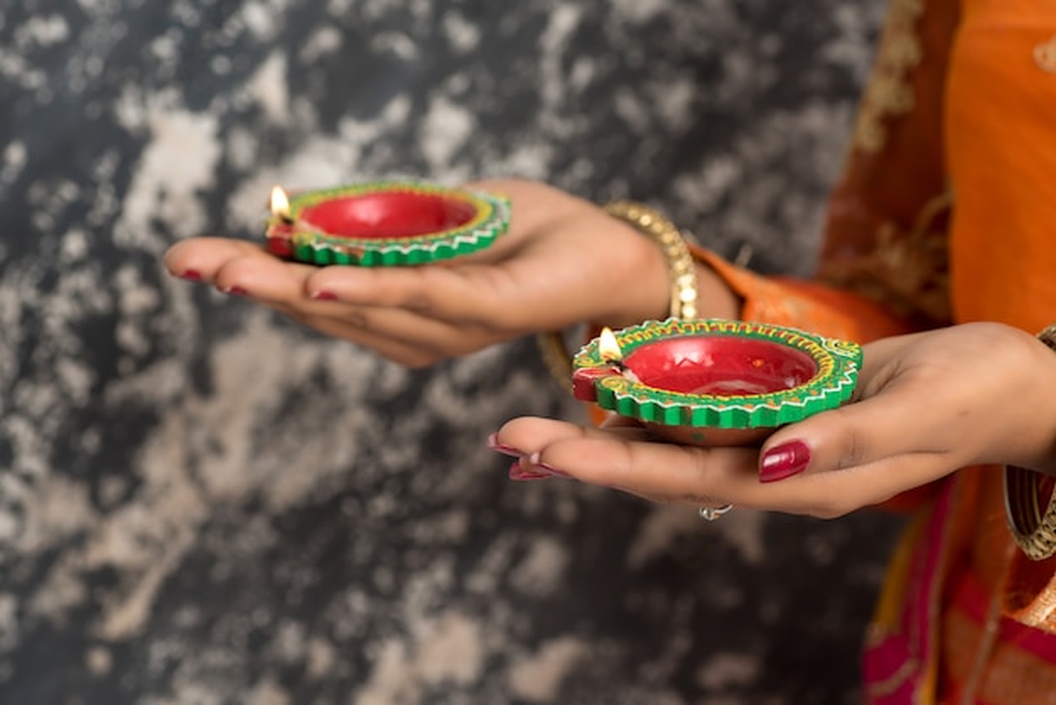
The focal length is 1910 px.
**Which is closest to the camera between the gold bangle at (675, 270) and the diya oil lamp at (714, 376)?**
the diya oil lamp

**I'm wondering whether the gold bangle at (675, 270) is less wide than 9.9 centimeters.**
yes

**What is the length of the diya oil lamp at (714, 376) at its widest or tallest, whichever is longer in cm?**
around 7.6 centimeters

